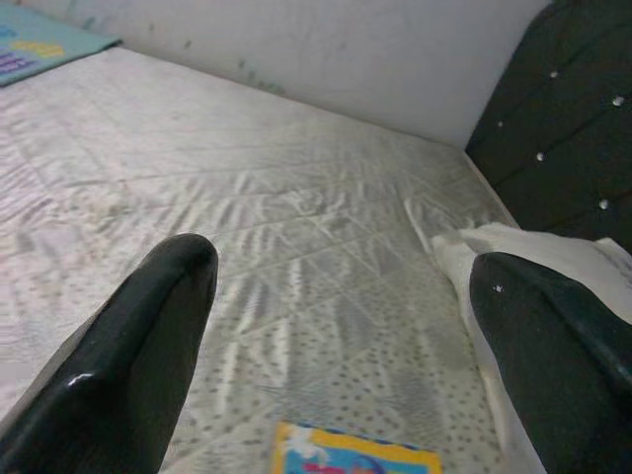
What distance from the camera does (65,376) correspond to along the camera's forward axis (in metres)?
0.056

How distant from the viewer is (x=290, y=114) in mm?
1226

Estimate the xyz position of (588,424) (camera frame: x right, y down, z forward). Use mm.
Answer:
(42, 29, 63)

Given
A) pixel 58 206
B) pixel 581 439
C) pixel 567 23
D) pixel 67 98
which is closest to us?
pixel 581 439

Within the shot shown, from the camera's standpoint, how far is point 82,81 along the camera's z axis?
984 millimetres

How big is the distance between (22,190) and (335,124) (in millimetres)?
868

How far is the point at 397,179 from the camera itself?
1.063 metres

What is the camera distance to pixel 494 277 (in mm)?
93

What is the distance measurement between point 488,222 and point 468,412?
598 millimetres

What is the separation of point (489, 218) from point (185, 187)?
738 mm

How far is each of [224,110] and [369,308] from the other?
74.6 centimetres

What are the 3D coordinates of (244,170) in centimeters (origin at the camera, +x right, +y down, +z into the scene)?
(-16.3, -14.5, 85.9)

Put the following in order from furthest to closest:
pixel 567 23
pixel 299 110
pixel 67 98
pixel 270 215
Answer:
pixel 299 110
pixel 567 23
pixel 67 98
pixel 270 215

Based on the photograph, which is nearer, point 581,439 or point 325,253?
point 581,439

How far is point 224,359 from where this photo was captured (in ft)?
1.548

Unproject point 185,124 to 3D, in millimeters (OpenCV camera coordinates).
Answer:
(-323, -269, 951)

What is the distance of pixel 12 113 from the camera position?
2.553 ft

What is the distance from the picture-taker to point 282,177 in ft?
2.904

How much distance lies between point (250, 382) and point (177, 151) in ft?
1.827

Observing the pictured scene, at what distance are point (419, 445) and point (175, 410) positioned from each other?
1.484 feet

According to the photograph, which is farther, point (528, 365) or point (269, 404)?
point (269, 404)

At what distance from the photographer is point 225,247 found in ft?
2.080

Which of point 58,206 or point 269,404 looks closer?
point 269,404
